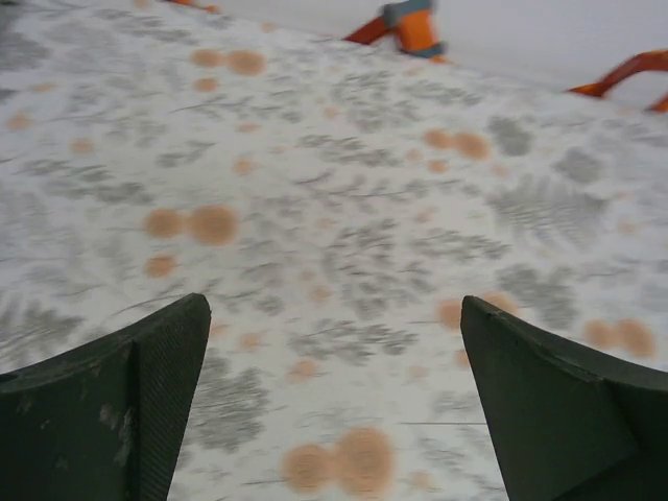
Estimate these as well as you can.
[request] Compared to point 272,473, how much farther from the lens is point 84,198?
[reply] 5.9 centimeters
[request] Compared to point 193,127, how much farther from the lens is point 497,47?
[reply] 12.7 centimeters
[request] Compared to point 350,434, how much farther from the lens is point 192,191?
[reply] 6.1 centimeters
